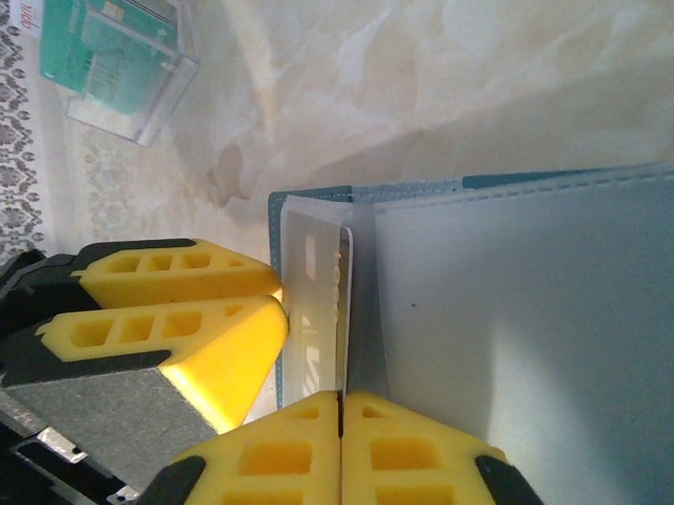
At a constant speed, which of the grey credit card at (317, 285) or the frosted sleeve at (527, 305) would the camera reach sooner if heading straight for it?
The frosted sleeve

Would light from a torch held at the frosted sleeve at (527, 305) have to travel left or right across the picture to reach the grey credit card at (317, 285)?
Left

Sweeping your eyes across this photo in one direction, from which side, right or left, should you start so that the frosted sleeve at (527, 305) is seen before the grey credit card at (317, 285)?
Right

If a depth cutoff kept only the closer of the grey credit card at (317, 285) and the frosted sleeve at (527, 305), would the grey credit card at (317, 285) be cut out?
Yes

